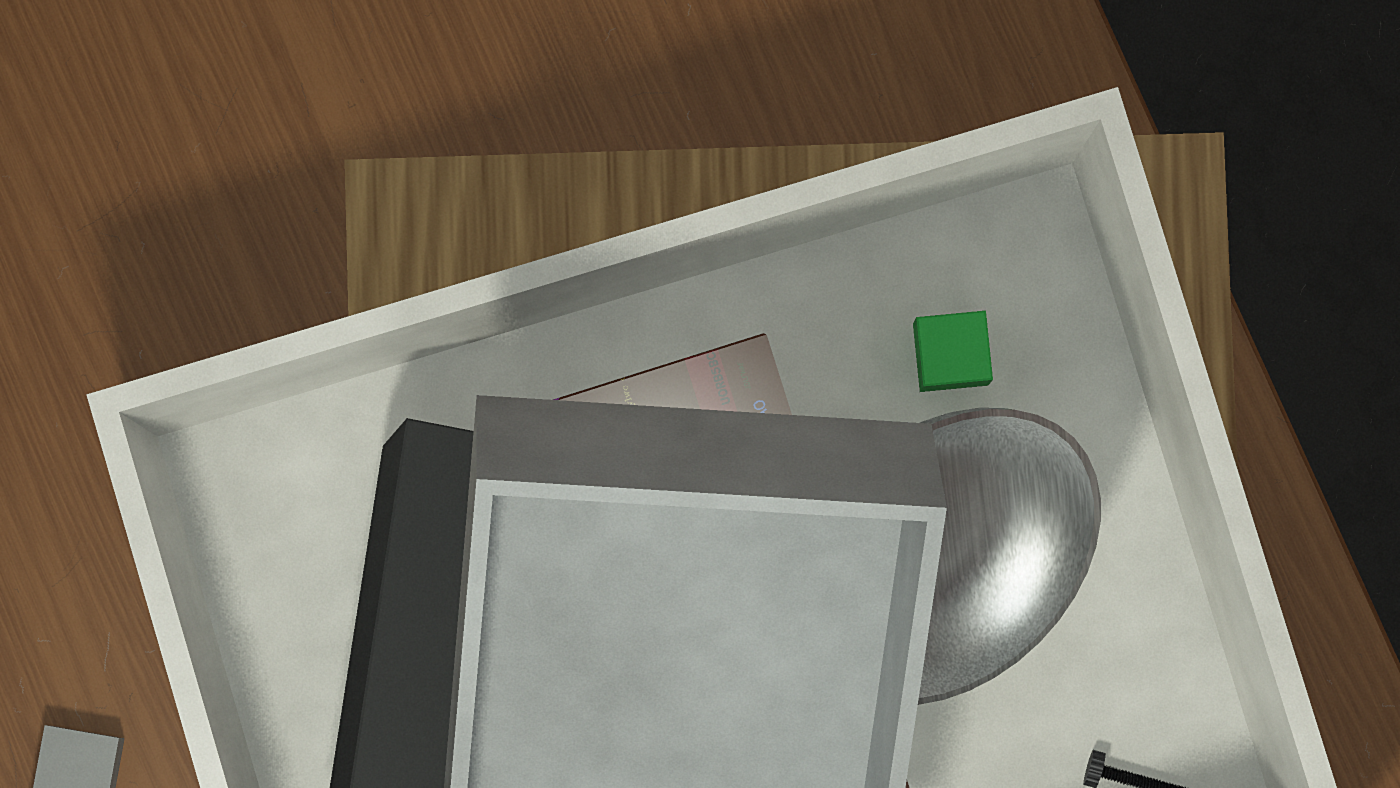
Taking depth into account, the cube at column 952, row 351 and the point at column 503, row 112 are 0.21 meters apart.
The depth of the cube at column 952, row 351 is 1.68 meters.
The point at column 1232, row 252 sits 2.56 meters from the camera.
